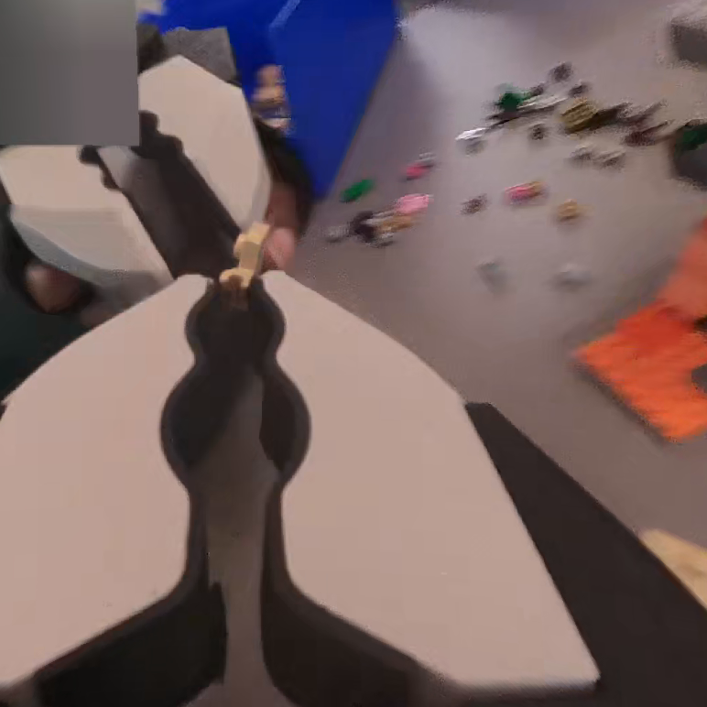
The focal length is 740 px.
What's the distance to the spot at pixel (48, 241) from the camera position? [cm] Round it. 17 cm
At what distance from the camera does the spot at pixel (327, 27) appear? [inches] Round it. 18 in
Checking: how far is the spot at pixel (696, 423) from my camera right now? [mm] 230 mm
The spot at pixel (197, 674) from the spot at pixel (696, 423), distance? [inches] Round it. 7 in
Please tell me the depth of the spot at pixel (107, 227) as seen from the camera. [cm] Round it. 16 cm
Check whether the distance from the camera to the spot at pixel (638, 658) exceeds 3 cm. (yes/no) yes
